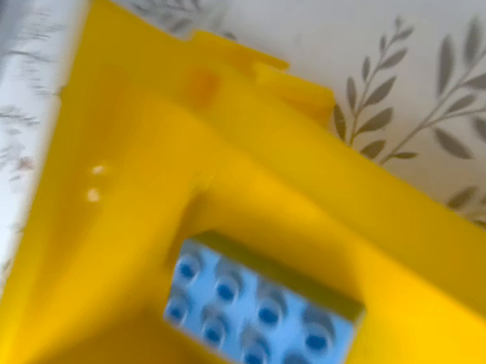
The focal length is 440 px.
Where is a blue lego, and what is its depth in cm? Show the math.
Location: (262, 315)
Opposite edges: (173, 277), (343, 362)
Span in pixels = sqrt((343 - 173)^2 + (362 - 277)^2) = 190 px
Real span ≈ 6.1 cm
Distance from the camera = focal length * real span / span in pixels = 440 * 6.1 / 190 = 14.1 cm
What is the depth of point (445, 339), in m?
0.13
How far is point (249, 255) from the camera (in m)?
0.16
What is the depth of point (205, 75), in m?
0.08
